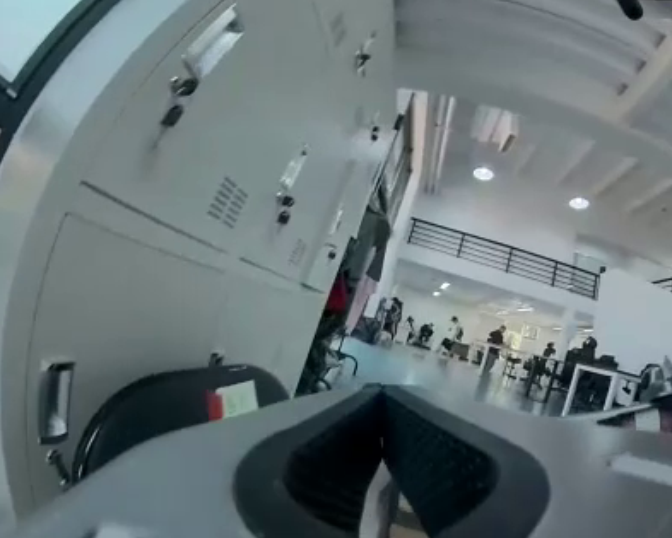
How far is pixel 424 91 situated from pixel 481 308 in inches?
222.74

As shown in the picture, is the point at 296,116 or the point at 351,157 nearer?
the point at 296,116

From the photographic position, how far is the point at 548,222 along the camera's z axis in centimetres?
552.0

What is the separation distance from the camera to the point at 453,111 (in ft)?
14.98

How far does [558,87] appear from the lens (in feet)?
3.83

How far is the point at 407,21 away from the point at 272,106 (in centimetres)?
190.4

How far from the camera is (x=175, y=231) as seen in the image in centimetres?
30.9

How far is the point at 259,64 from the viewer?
31.3cm

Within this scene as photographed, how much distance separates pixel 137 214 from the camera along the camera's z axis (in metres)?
0.25

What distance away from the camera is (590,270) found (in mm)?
4982

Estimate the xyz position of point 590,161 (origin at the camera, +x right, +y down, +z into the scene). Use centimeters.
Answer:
(568.4, -244.4, 388.1)

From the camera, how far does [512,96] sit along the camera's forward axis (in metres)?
1.34

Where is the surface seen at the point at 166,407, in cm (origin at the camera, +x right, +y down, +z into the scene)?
(-20.8, 16.6, 27.3)

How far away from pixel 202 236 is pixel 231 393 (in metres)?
0.24

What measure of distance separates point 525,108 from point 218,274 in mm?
2159

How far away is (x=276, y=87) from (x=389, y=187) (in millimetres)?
4524

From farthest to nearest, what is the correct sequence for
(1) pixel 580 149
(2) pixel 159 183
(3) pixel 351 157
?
(1) pixel 580 149 → (3) pixel 351 157 → (2) pixel 159 183

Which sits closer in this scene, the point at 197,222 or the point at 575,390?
the point at 197,222

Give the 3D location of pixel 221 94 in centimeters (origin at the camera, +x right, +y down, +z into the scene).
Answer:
(-15.5, -22.1, 28.8)

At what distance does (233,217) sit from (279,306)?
300 millimetres

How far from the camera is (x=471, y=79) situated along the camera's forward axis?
1.39 metres

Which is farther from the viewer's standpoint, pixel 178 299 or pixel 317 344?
pixel 317 344

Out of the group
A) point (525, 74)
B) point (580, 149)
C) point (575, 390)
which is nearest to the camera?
point (525, 74)
